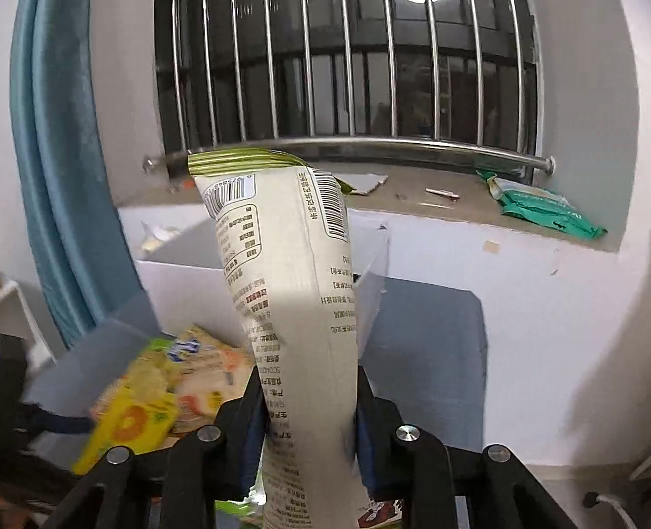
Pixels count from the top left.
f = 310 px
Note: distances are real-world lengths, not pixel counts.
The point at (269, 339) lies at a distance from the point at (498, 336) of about 55.6 cm.
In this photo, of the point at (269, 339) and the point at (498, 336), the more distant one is the point at (498, 336).
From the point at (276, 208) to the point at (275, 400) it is 6.6 cm.
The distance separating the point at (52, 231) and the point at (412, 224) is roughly 84.6 cm.
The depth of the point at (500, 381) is 55.4 cm.
